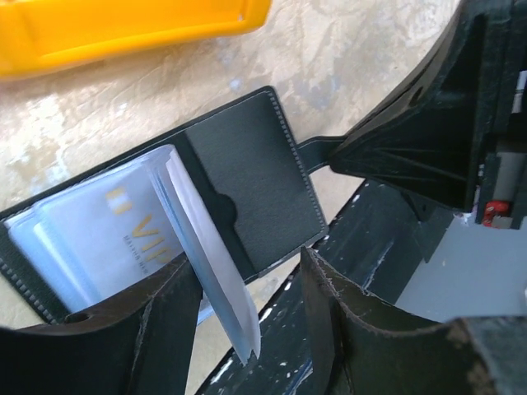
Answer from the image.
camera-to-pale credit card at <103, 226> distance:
14.8cm
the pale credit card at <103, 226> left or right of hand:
left
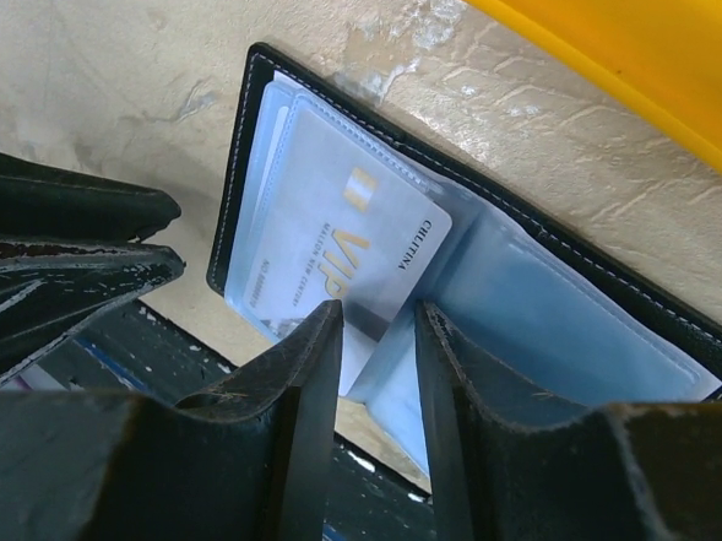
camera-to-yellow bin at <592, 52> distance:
7.1cm
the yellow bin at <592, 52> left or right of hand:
right
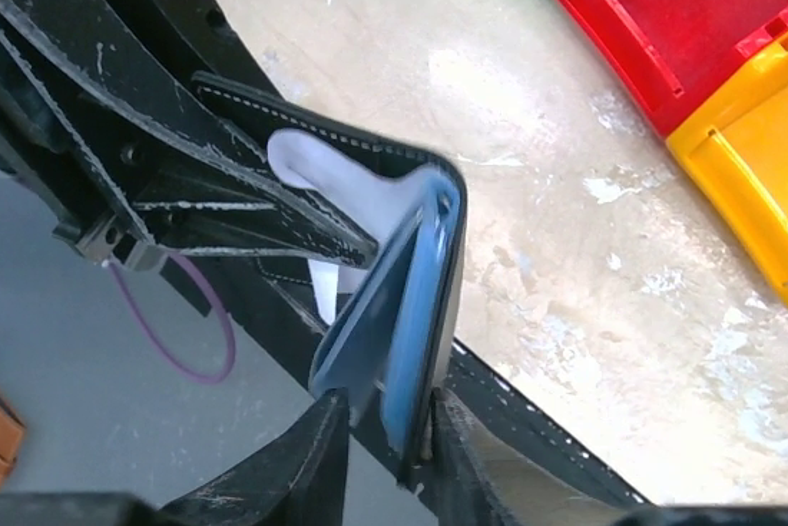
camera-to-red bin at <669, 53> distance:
33.9cm
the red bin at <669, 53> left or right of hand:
right
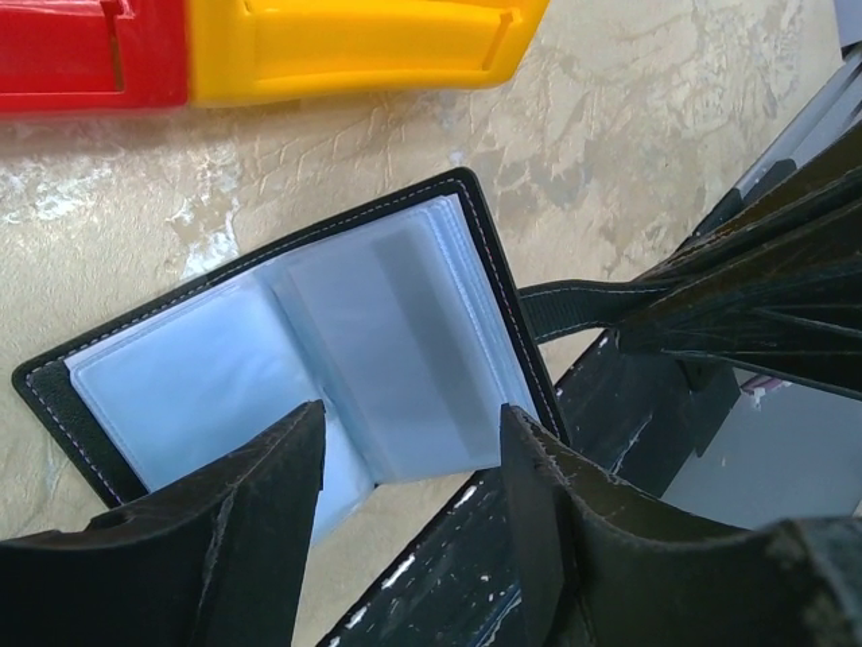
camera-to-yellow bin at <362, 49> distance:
15.6cm
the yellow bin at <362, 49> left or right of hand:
left
